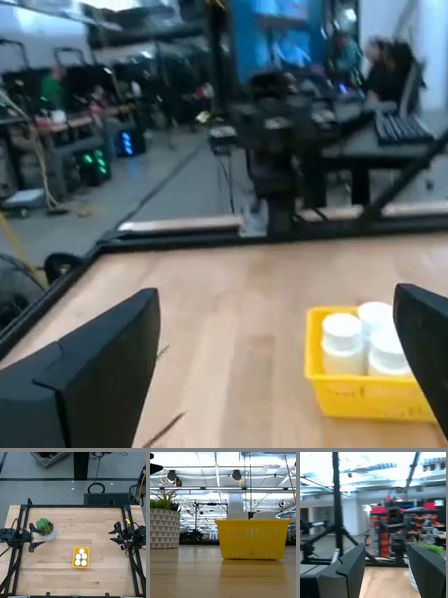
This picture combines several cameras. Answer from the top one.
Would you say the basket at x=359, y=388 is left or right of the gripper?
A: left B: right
B
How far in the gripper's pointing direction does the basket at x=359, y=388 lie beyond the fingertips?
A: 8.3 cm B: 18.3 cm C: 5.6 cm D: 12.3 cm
B
